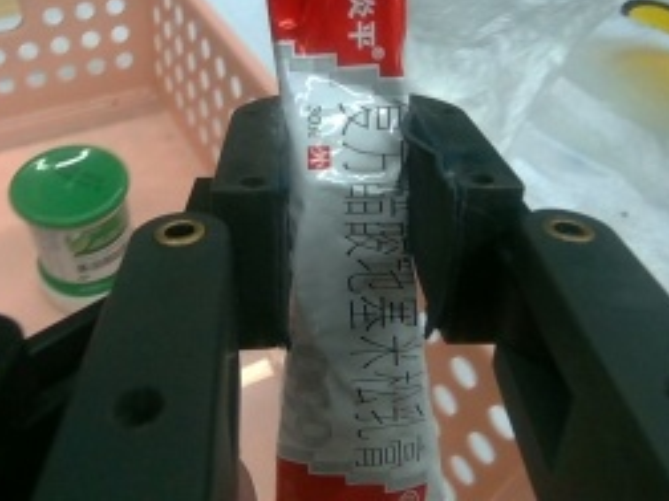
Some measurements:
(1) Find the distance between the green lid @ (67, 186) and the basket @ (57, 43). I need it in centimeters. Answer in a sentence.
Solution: The green lid @ (67, 186) and the basket @ (57, 43) are 12 centimeters apart.
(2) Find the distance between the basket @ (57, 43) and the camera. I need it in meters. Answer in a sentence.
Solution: The range from the camera to the basket @ (57, 43) is 0.28 meters.
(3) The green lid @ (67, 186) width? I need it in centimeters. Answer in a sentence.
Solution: Measured across, the green lid @ (67, 186) comes to 4 centimeters.
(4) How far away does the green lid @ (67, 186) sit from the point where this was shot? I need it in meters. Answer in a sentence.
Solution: The depth of the green lid @ (67, 186) is 0.20 meters.
